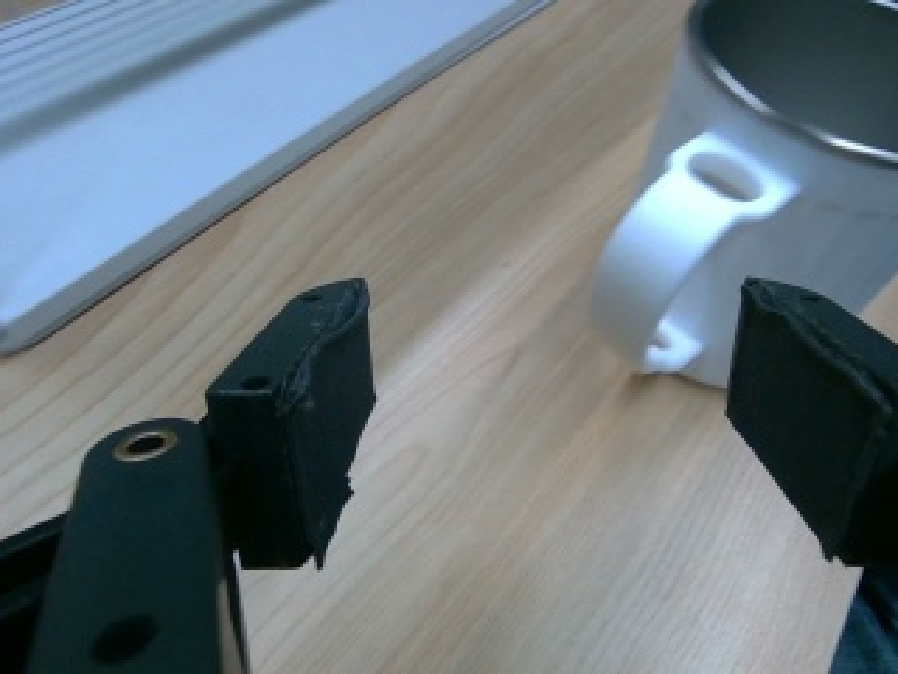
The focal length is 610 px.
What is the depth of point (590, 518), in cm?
18.1
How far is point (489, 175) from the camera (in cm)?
26.7
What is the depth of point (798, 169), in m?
0.14
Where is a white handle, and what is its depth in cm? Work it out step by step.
Location: (714, 192)
Edges: (623, 354), (740, 149)
Span in pixels = √((740 - 623)² + (354 - 149)²) = 236 px
True span ≈ 5.7 cm
Distance from the camera = focal length × true span / span in pixels = 610 × 5.7 / 236 = 14.7 cm
